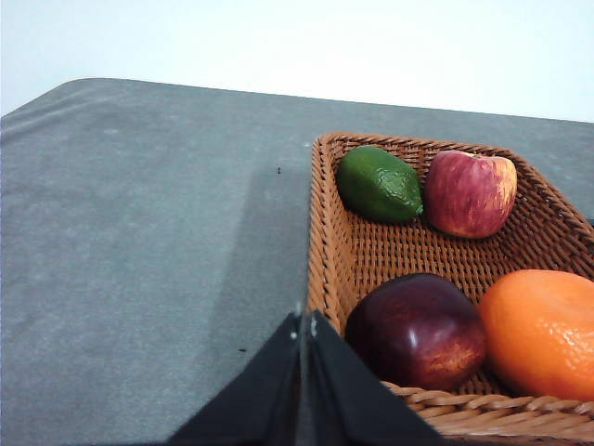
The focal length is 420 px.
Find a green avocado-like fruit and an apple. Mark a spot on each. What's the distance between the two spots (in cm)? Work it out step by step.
Green avocado-like fruit: at (379, 184), depth ≈ 34.6 cm
Apple: at (469, 193), depth ≈ 32.4 cm
Offset across the image ≈ 6.6 cm
Depth offset = 34.6 - 32.4 = 2.2 cm
Total distance = √(offset across the image² + depth offset²) = √(6.6² + 2.2²) = 7.0 cm
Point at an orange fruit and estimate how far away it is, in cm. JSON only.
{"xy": [538, 332], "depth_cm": 20.5}
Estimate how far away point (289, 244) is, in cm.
35.3
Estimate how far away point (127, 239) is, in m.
0.340
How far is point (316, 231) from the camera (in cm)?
25.9
